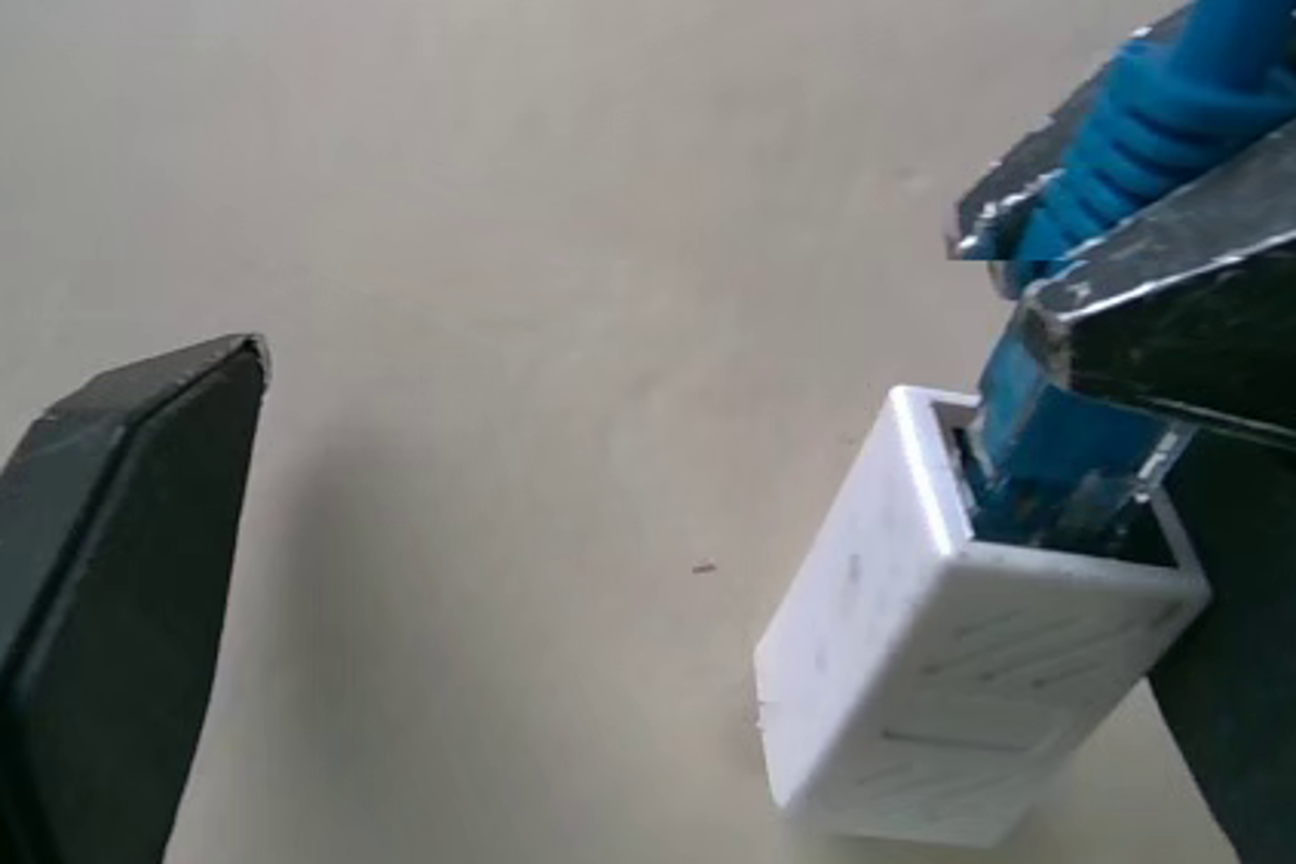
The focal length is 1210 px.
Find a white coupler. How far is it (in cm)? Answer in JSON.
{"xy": [969, 632], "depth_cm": 8.4}
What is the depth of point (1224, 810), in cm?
7.6
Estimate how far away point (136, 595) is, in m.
0.072
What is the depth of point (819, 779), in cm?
9.4
